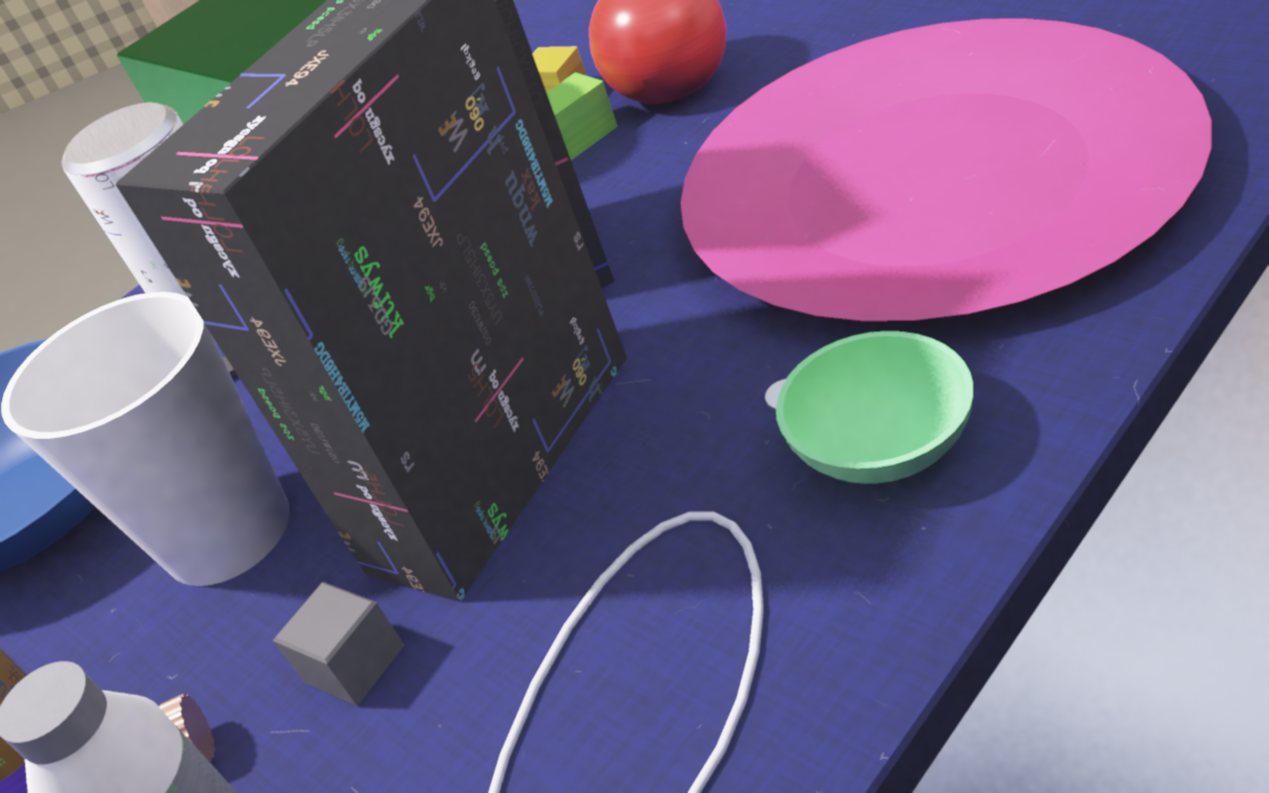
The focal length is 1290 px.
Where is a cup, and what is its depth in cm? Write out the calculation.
Position in the image: (161, 445)
Endpoints: (64, 328), (277, 541)
Size in pixels = √((277 - 64)² + (541 - 328)²) = 301 px
Actual size ≈ 13.4 cm
Depth = focal length × actual size / size in pixels = 1290 × 13.4 / 301 = 57.4 cm
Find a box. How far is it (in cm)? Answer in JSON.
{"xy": [391, 275], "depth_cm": 47.9}
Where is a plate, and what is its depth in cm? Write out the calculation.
Position in the image: (946, 169)
Endpoints: (683, 218), (1210, 121)
Size in pixels = √((1210 - 683)² + (218 - 121)²) = 536 px
Actual size ≈ 25.9 cm
Depth = focal length × actual size / size in pixels = 1290 × 25.9 / 536 = 62.3 cm
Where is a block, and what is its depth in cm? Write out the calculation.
Position in the image: (339, 642)
Endpoints: (299, 610), (380, 674)
Size in pixels = √((380 - 299)² + (674 - 610)²) = 103 px
Actual size ≈ 4.1 cm
Depth = focal length × actual size / size in pixels = 1290 × 4.1 / 103 = 51.3 cm
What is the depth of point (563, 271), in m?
0.574
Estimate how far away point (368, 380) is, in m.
0.476
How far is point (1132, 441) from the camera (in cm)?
52.6
